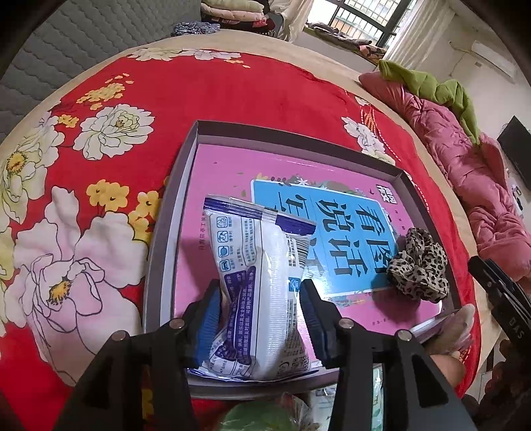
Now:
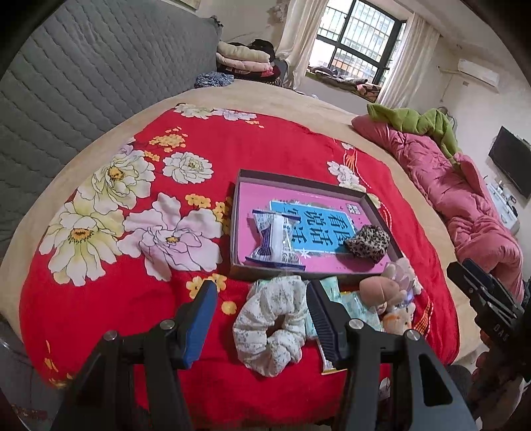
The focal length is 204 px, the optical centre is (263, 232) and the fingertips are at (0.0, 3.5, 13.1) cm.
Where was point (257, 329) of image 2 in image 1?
out of view
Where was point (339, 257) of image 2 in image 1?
[377, 297]
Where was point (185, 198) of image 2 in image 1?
[87, 192]
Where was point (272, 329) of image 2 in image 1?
out of view
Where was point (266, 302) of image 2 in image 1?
out of view
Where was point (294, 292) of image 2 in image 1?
out of view
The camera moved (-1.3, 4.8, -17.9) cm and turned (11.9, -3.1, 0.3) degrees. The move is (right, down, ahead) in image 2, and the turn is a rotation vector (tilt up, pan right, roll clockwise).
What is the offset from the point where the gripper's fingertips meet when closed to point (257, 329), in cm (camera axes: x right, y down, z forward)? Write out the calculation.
In image 1: out of view, so can't triangulate
Depth ≈ 17.8 cm
Right of the camera ≈ -0.6 cm
Down from the camera ≈ 9.2 cm
From the fingertips = (right, down, depth) - fingertips = (-0.6, 9.2, 17.8) - (0.0, 3.5, 13.1) = (-0.6, 5.7, 4.7) cm
Between the fingers? no
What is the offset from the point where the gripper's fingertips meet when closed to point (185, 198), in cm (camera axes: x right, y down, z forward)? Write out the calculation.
In image 1: (87, 192)
Lens distortion: too large to triangulate
Depth ≈ 31.1 cm
Right of the camera ≈ -12.6 cm
Down from the camera ≈ -5.5 cm
From the fingertips = (right, down, depth) - fingertips = (-12.6, -5.5, 31.1) - (0.0, 3.5, 13.1) = (-12.6, -9.0, 18.0) cm
Between the fingers? no
